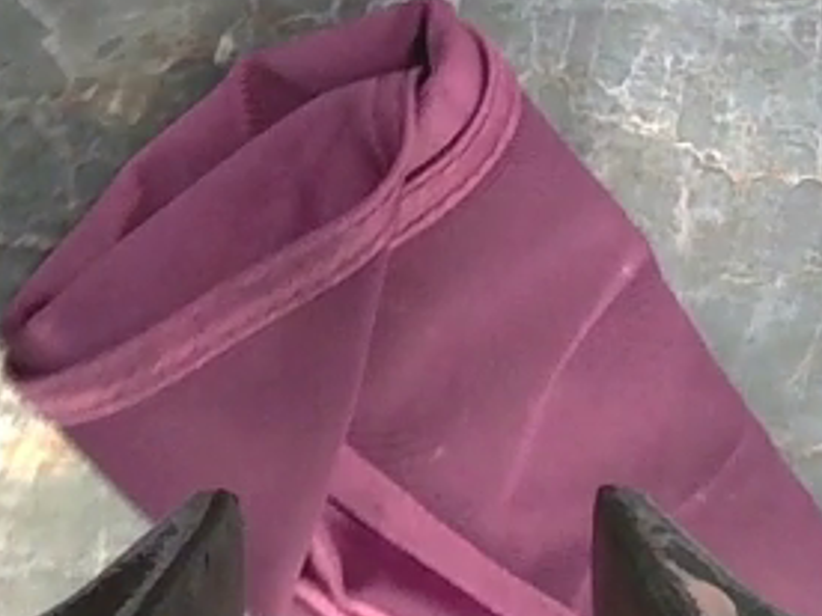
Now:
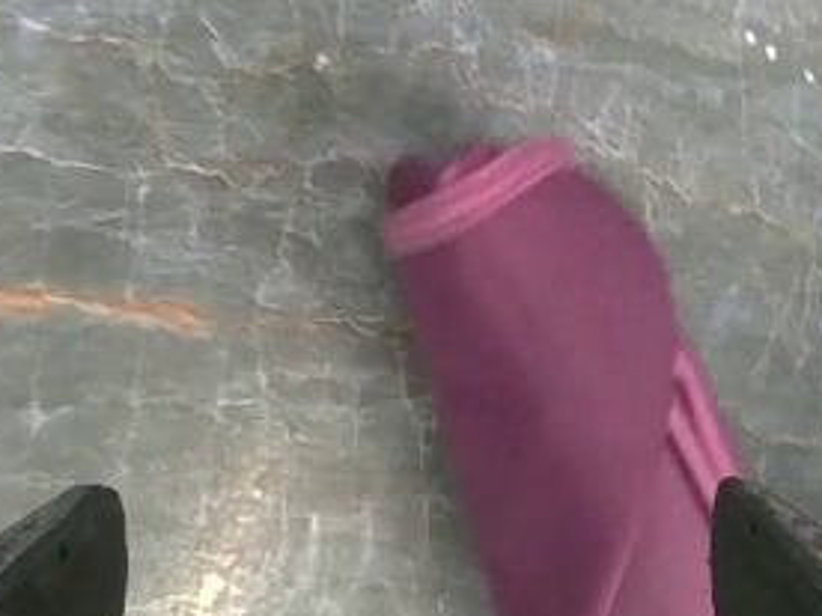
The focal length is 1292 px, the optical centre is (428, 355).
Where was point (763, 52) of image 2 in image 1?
out of view
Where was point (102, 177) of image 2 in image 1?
out of view
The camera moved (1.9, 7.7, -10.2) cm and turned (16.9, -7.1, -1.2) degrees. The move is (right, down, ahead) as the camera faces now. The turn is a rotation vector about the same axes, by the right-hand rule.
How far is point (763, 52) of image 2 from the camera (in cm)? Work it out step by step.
In image 1: out of view, so can't triangulate
Depth ≈ 33.2 cm
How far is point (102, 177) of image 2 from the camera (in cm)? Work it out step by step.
In image 1: out of view, so can't triangulate
Depth ≈ 27.4 cm
